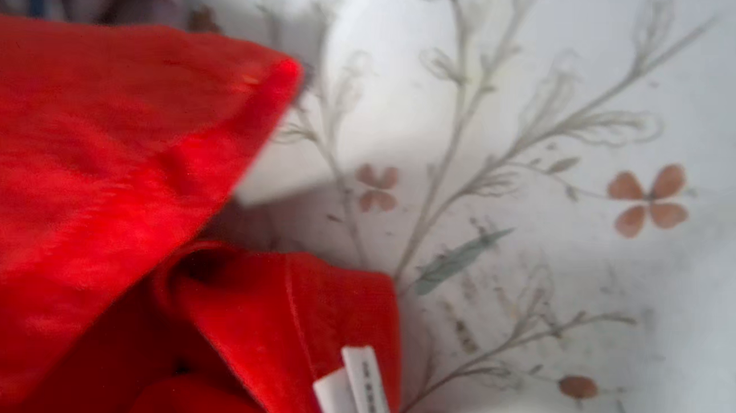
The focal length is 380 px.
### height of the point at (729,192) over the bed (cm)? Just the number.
0.0

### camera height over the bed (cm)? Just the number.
9.7

